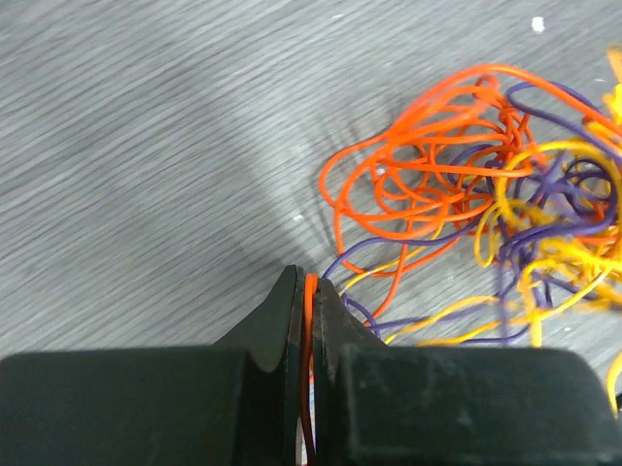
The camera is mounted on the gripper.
Operator: What's the range from the camera to the surface at x=293, y=225 (inches)?
Robot: Looks like 5.9 inches.
Operator: whats closer to the camera the surface at x=275, y=80 or the surface at x=451, y=230
Robot: I'd say the surface at x=275, y=80.
Operator: Is the surface at x=348, y=67 at less than 2.5 inches from the camera? Answer yes or no.
Robot: No
Operator: Check: the surface at x=120, y=311 nearer than 3 inches to camera? Answer yes or no.
Robot: No
Operator: please estimate depth for the surface at x=118, y=323
In inches, please.
Robot: Roughly 5.7 inches from the viewpoint.
Operator: Distance of the surface at x=220, y=194 from the lens (inches)?
Robot: About 5.6 inches.
Operator: Please determine how far apart the surface at x=451, y=230 and the surface at x=275, y=80 are. In inches, please.
Robot: I'd say 3.5 inches.
Operator: how far the surface at x=348, y=67 from the surface at x=293, y=225
In inches, please.
Robot: Estimated: 2.2 inches.
